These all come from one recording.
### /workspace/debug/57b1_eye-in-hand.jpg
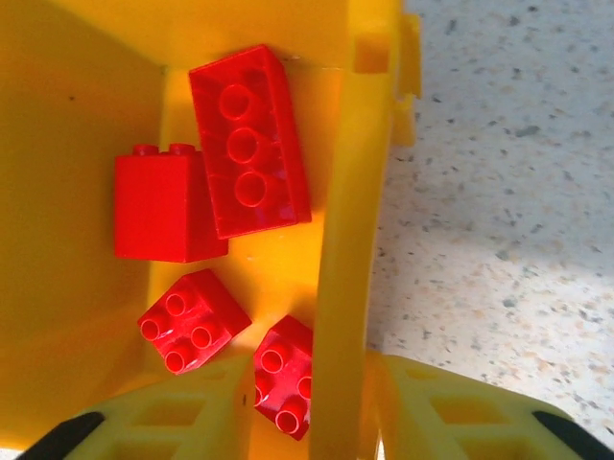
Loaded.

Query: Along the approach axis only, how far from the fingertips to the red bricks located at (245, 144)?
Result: 6.5 cm
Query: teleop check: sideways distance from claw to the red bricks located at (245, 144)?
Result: 2.4 cm to the left
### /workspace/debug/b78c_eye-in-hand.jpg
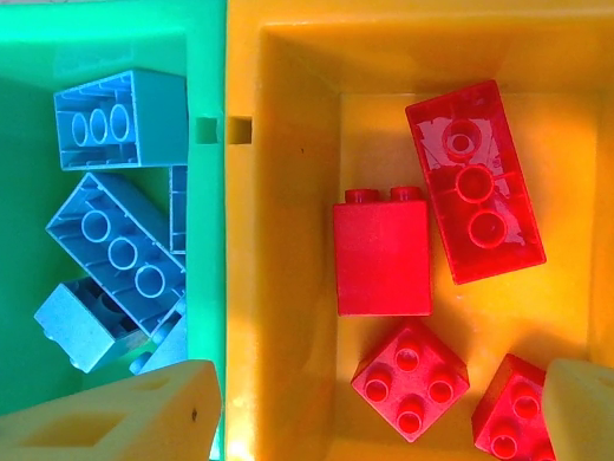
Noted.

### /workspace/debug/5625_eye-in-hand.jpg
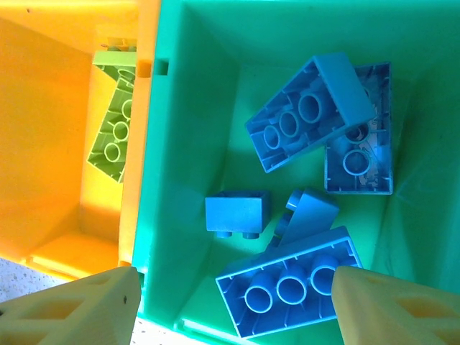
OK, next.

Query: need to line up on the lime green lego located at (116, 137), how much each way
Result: 7.9 cm to the left and 1.2 cm up
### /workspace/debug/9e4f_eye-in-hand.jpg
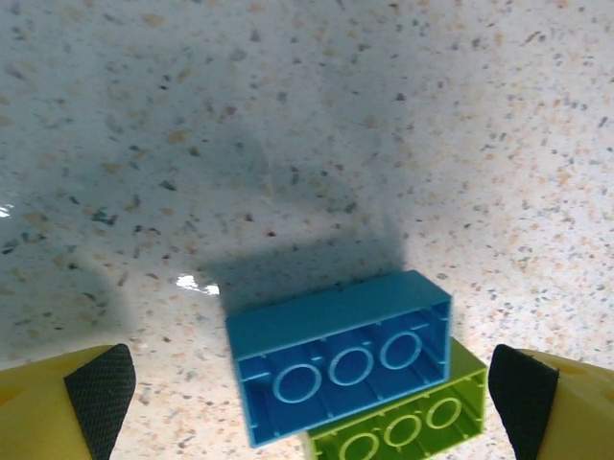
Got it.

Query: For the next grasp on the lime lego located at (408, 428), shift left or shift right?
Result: right
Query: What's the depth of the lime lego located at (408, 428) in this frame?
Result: 12.6 cm
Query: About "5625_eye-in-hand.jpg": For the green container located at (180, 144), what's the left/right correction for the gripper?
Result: 2.4 cm to the left
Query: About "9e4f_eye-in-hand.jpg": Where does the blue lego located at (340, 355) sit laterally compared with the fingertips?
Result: 0.8 cm to the right
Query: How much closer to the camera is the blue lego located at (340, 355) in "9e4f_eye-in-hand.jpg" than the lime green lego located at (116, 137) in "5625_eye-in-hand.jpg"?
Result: 8.7 cm
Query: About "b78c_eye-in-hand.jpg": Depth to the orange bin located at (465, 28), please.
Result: 11.0 cm
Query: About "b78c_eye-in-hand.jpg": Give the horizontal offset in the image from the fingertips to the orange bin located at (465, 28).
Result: 2.0 cm to the right
